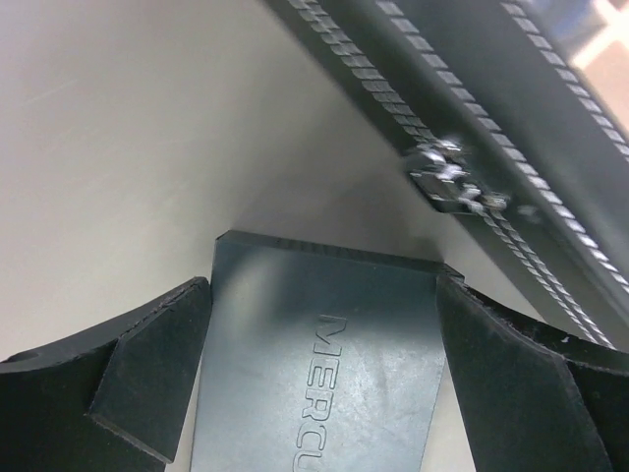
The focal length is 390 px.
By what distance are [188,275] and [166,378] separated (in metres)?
0.069

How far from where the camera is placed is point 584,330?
0.135 m

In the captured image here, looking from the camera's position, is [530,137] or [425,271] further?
[425,271]

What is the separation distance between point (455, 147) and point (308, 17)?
2.32 inches

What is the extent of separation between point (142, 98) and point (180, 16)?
0.037 meters

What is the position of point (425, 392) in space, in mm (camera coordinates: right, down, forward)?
(43, 64, 157)

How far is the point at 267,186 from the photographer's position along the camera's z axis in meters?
0.167

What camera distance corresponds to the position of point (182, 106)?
0.161 meters

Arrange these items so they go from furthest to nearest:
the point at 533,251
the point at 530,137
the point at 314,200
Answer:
the point at 314,200 → the point at 533,251 → the point at 530,137

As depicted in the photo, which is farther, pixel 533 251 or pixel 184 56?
pixel 184 56

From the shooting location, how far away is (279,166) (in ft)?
0.544

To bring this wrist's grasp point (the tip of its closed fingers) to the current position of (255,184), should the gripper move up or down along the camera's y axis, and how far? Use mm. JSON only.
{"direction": "up", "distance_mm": 42}

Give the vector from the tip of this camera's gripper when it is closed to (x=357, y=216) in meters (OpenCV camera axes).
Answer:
(0.016, -0.028, 0.021)

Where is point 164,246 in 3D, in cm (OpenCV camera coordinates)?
(-6.9, 0.4, 17.0)

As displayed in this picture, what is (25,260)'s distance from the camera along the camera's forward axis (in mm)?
170

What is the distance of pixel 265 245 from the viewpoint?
0.150 m

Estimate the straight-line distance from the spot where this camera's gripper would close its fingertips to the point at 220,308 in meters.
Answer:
0.041

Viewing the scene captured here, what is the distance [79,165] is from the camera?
16.4 centimetres

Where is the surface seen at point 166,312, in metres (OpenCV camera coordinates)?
(-0.044, 0.022, 0.109)

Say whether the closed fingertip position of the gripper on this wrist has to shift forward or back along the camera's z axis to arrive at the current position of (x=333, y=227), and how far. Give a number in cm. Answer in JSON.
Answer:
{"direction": "forward", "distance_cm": 2.1}

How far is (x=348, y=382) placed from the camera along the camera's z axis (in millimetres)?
156

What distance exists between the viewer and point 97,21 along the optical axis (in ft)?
0.506

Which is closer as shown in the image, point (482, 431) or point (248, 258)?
point (482, 431)

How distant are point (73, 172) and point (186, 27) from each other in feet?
0.257

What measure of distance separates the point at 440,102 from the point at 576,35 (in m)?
0.041

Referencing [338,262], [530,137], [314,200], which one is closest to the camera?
[530,137]

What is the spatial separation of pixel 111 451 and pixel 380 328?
0.098m
